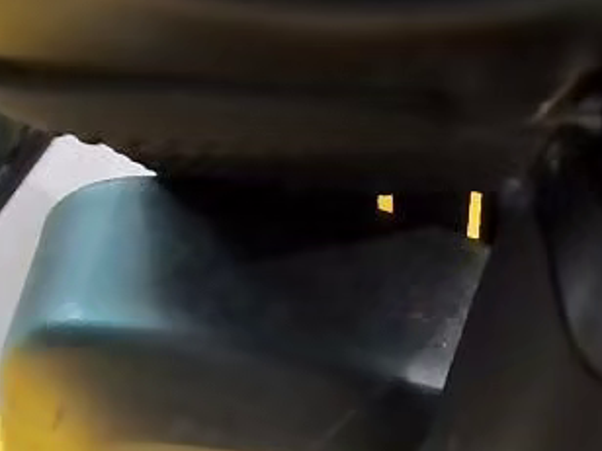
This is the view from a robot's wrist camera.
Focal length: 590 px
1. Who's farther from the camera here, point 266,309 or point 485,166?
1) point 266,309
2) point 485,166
1) point 266,309
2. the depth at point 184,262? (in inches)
4 inches
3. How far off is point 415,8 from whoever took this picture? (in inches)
2 inches
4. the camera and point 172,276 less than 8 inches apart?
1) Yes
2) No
1) Yes
